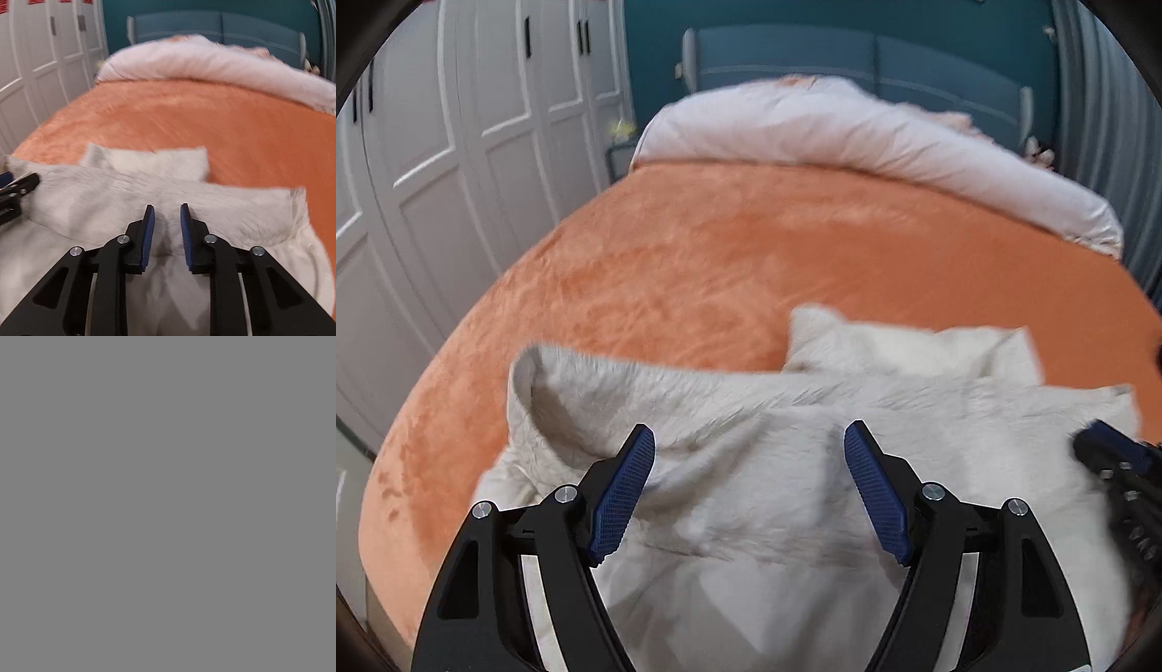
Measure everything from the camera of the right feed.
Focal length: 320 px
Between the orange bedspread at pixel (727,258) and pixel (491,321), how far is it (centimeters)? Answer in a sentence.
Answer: The distance separating pixel (491,321) and the orange bedspread at pixel (727,258) is roughly 31.6 centimeters.
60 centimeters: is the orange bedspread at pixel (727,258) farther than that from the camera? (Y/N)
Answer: N.
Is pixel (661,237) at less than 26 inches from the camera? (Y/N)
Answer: Y.
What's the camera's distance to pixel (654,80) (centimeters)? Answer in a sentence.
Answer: Relative to the camera, pixel (654,80) sits at a depth of 129.4 centimeters.
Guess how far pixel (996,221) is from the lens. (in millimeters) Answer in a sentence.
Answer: Pixel (996,221) lies at roughly 541 millimeters from the camera.
